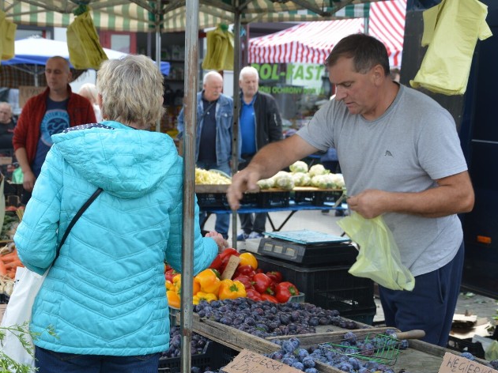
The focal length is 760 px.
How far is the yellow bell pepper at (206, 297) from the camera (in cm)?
451.2
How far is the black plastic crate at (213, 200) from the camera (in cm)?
781.1
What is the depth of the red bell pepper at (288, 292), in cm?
467.6
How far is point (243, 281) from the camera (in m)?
4.81
